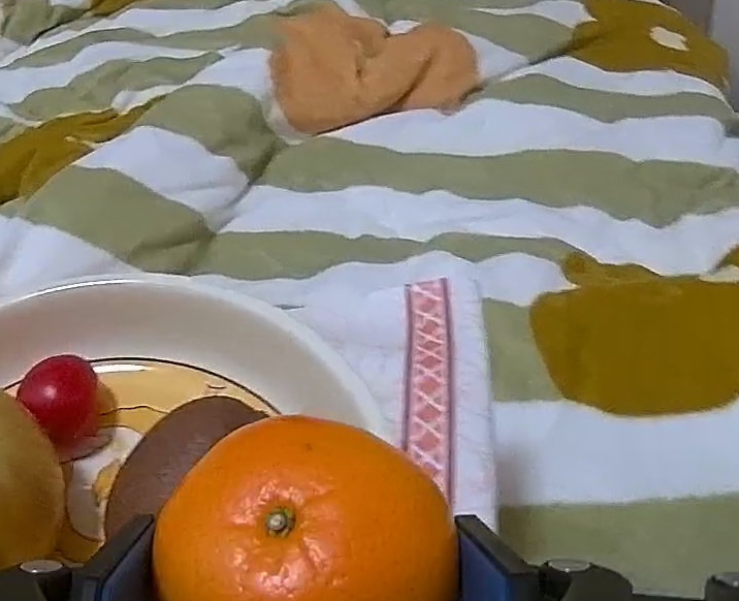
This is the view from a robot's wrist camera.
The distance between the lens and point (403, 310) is 31.8 centimetres.
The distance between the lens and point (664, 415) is 38.9 centimetres.
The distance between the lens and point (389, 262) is 56.3 centimetres.
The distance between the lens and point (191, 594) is 11.0 centimetres.
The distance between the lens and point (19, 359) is 26.4 centimetres.
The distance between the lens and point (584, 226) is 61.8 centimetres.
